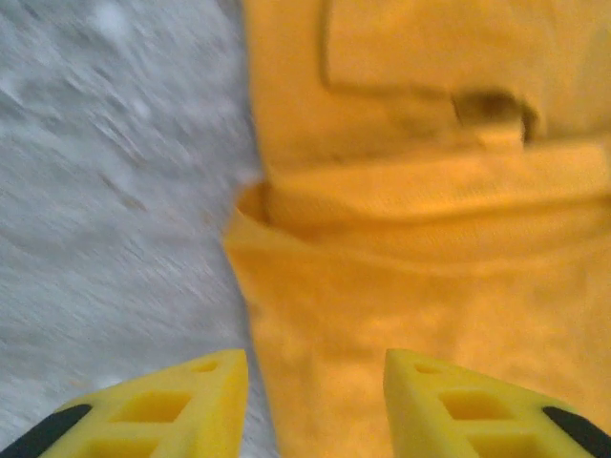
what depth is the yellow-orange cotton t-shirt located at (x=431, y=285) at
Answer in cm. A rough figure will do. 18cm.
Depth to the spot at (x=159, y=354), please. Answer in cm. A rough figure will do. 17cm.
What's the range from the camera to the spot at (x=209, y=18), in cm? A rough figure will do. 19cm.
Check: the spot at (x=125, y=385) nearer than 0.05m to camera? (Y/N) N.
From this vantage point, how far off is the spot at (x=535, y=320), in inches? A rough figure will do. 7in.
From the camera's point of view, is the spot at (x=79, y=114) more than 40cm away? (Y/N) N.
